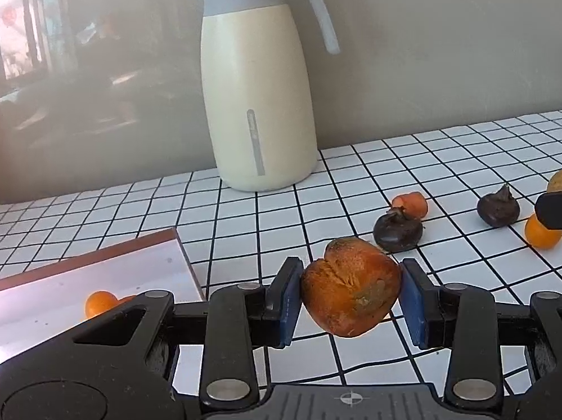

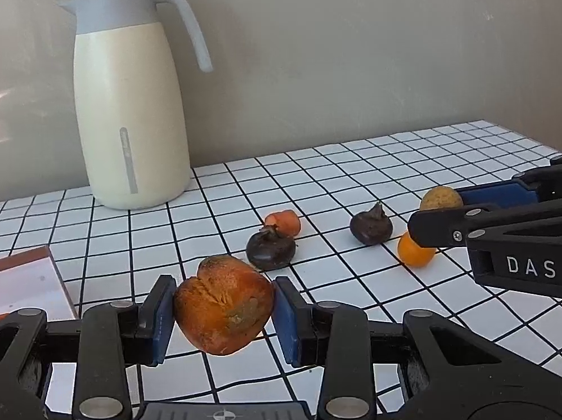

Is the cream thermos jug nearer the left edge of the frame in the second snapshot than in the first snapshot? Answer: Yes.
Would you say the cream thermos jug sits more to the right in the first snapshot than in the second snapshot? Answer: Yes.
